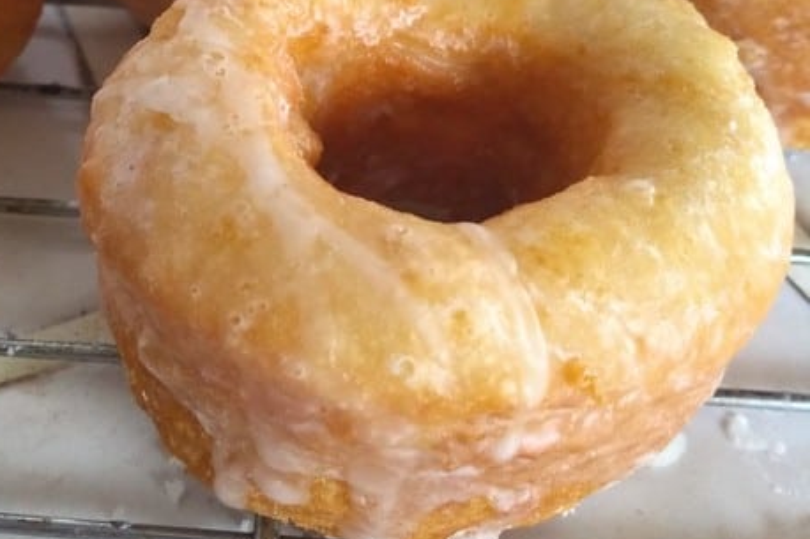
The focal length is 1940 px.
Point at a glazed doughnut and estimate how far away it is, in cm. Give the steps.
Position in the image: (430, 235)
Opposite edges: (96, 246), (791, 220)
Size in the image = √((791 - 96)² + (246 - 220)²) = 695 px
True size ≈ 7.3 cm
Depth = focal length × true size / size in the image = 1940 × 7.3 / 695 = 20.4 cm
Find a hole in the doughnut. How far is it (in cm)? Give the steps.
Position in the image: (458, 144)
Opposite edges: (324, 147), (600, 136)
Size in the image = √((600 - 324)² + (147 - 136)²) = 276 px
True size ≈ 3.3 cm
Depth = focal length × true size / size in the image = 1940 × 3.3 / 276 = 23.2 cm
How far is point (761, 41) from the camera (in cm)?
25.1
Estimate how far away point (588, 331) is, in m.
0.194
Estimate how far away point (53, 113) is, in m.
0.268
